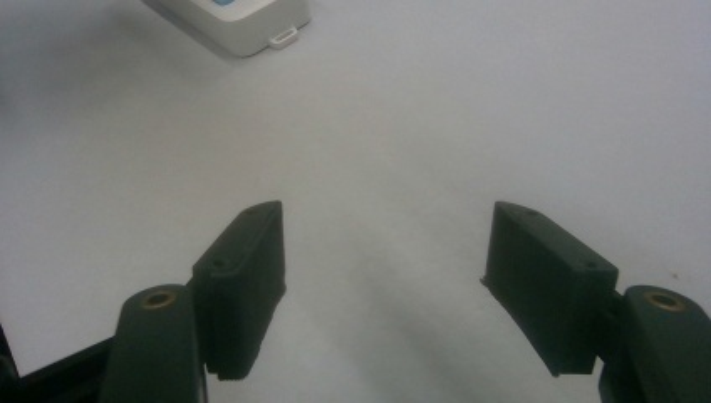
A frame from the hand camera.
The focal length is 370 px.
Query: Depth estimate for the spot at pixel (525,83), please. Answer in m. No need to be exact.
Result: Approx. 0.22 meters
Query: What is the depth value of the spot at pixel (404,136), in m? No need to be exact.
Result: Approx. 0.21 meters
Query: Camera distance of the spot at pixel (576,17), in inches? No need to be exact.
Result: Approx. 10 inches
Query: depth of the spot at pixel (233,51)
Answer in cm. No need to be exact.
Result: Approx. 25 centimeters
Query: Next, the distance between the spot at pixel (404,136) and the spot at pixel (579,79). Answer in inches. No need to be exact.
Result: Approx. 5 inches
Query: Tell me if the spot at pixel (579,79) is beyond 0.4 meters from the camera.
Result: No
